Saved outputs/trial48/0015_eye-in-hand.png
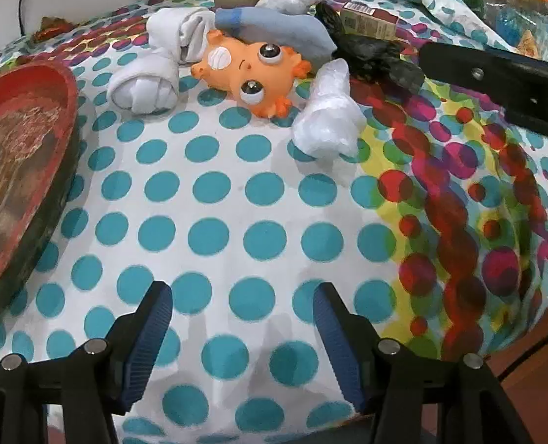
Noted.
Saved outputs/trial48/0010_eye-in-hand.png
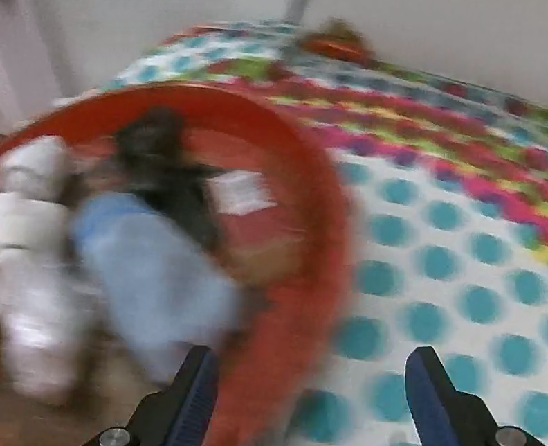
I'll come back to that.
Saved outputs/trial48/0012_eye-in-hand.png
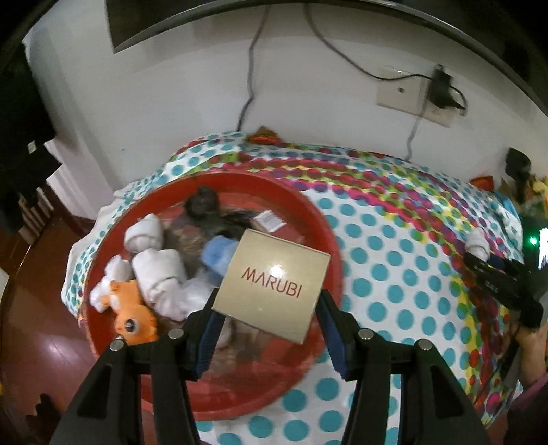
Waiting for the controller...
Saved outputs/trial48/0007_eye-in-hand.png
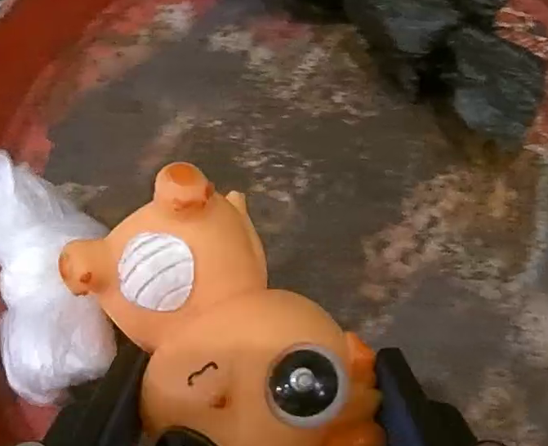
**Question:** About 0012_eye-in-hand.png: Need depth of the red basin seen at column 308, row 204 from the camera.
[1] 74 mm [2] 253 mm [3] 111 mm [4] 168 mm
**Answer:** 2

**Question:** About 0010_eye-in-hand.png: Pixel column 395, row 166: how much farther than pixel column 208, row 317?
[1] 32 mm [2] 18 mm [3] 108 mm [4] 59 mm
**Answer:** 3

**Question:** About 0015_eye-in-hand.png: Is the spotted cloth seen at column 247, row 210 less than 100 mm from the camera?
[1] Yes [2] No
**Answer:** 2

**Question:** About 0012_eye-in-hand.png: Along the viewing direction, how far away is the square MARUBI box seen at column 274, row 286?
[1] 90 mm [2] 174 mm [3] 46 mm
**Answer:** 1

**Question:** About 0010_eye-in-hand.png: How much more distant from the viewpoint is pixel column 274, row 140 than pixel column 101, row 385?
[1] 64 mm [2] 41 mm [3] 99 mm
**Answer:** 3

